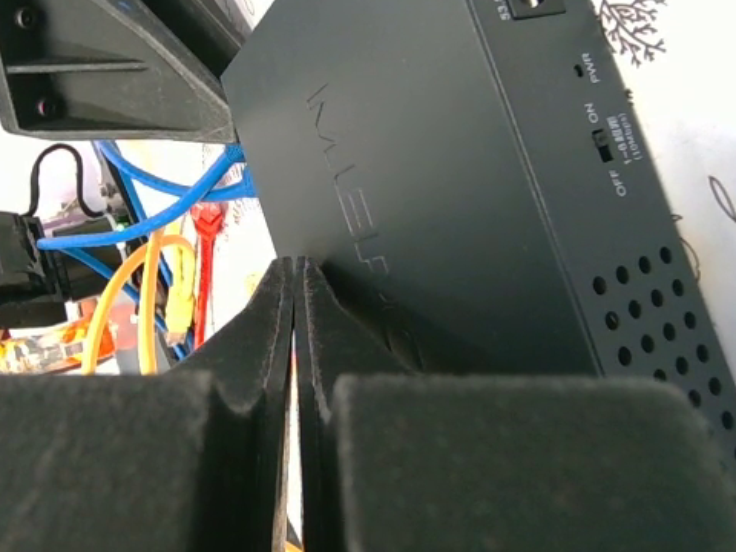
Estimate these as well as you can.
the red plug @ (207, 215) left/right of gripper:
Left.
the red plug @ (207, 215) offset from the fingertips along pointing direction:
10.0 cm.
